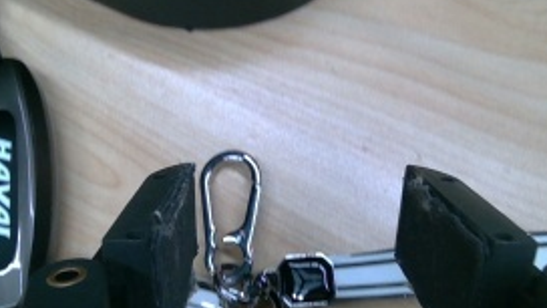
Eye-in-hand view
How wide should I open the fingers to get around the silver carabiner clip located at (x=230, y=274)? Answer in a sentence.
A gripper closing on the silver carabiner clip located at (x=230, y=274) needs an opening of about 1.6 cm.
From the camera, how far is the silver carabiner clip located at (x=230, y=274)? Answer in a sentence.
The distance from the camera to the silver carabiner clip located at (x=230, y=274) is 13.7 cm.
